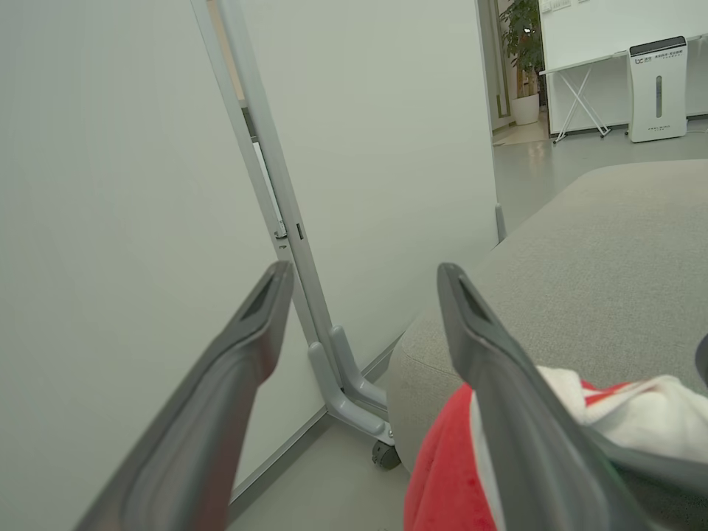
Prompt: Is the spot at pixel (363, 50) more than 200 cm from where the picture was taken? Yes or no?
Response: no

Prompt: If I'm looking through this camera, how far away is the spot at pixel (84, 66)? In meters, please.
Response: 0.467 m

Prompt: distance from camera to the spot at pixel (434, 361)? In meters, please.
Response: 0.510 m

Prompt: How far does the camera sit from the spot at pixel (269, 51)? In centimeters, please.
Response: 66.2 cm

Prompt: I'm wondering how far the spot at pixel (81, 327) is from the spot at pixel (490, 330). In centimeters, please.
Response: 59.1 cm

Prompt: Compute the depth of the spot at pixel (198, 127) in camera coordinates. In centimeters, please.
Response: 58.8 cm

